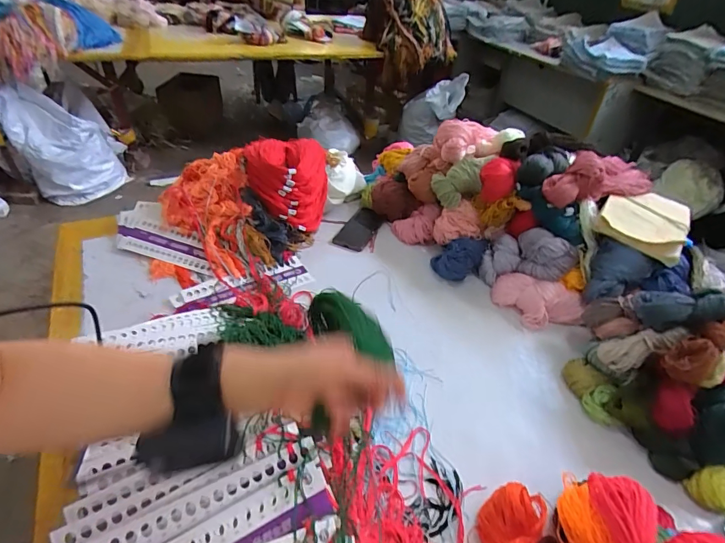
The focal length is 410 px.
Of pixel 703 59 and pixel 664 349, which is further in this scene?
pixel 703 59

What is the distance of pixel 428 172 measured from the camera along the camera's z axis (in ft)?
3.222

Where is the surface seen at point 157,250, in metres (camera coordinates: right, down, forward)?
(-0.428, -0.043, 0.864)

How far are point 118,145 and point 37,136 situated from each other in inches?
16.28

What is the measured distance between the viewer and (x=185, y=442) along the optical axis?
0.291 metres

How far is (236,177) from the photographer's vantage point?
95.0cm

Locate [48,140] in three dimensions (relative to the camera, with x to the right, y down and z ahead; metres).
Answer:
(-1.605, -0.671, 2.122)

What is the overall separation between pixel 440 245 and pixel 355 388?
2.028 feet

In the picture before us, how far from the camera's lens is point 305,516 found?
424 millimetres

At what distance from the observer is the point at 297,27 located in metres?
2.413

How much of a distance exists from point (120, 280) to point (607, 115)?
7.559 feet

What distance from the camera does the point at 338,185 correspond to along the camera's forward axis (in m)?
1.002

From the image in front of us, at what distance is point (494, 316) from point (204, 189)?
2.214ft

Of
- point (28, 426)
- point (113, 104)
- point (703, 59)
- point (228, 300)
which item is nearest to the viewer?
point (28, 426)

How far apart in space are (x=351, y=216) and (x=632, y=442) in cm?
70.9

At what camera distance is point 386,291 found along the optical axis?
2.808ft

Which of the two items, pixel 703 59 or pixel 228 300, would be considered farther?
pixel 703 59

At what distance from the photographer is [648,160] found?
2254 mm

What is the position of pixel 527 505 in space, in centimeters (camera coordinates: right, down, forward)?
(19.8, 28.1, 49.7)

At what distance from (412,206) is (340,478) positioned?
645 millimetres

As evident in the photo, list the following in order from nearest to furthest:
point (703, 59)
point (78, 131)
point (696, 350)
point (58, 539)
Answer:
1. point (58, 539)
2. point (696, 350)
3. point (703, 59)
4. point (78, 131)

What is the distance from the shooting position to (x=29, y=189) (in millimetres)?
2155
